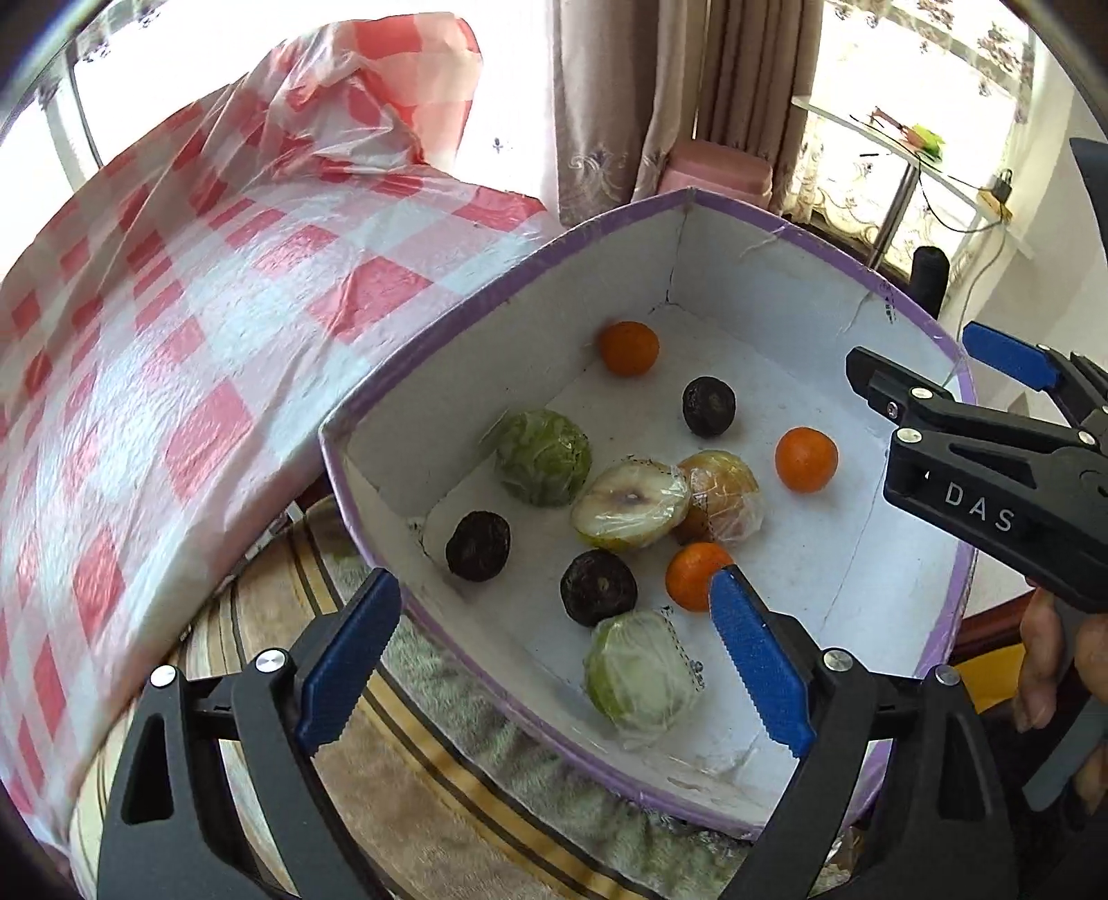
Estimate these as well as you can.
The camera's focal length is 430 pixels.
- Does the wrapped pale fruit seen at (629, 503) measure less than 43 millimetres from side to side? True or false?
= false
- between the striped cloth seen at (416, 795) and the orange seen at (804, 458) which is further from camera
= orange
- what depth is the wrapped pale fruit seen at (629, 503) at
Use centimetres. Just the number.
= 22.4
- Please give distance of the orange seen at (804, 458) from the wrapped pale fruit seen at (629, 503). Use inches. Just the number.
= 4.7
